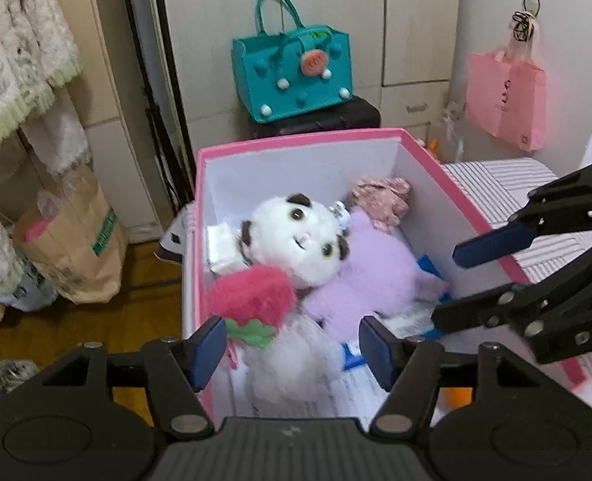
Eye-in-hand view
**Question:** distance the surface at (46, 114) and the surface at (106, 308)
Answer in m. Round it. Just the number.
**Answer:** 0.69

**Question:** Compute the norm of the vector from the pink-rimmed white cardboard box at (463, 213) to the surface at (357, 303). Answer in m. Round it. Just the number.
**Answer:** 0.11

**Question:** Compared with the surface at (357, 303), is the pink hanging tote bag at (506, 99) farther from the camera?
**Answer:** yes

